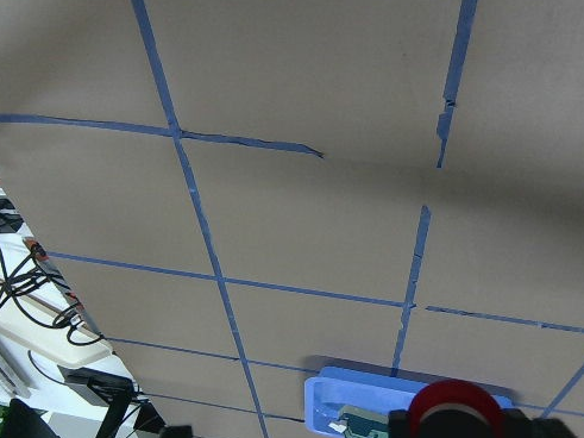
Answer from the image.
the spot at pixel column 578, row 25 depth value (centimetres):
36.1
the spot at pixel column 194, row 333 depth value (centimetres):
85.1
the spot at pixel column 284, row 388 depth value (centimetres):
95.1
